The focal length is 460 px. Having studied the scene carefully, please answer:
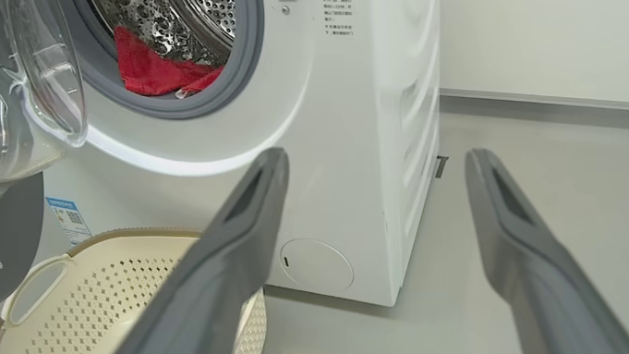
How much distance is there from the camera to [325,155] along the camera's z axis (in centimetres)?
53.2

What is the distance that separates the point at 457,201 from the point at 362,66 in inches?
19.56

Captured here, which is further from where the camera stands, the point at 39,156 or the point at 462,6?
the point at 462,6

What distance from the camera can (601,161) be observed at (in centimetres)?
90.9

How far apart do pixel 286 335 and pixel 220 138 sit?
0.296 m

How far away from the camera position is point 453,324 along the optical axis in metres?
0.642

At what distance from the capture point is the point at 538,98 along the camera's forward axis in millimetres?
989

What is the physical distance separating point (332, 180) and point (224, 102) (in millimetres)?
159

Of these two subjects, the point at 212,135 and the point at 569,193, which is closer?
the point at 212,135

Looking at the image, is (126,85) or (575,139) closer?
(126,85)

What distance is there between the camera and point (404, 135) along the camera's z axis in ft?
1.880

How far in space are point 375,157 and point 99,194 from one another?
1.473ft

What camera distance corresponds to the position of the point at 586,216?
2.578ft

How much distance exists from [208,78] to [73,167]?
10.61 inches

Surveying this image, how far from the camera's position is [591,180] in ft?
2.829

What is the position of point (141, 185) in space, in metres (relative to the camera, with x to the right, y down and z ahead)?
(-0.243, 0.010, 0.676)

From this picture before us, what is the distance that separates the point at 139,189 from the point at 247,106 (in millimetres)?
239

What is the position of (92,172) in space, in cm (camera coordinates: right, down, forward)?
(-32.1, -0.9, 69.7)

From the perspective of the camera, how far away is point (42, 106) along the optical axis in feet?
1.352

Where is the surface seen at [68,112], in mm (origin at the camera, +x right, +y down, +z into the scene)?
(-230, -62, 449)

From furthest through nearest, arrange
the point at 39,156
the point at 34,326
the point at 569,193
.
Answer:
the point at 569,193 > the point at 34,326 > the point at 39,156

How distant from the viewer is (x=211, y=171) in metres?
0.611

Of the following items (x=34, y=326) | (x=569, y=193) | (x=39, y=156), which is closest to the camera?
(x=39, y=156)
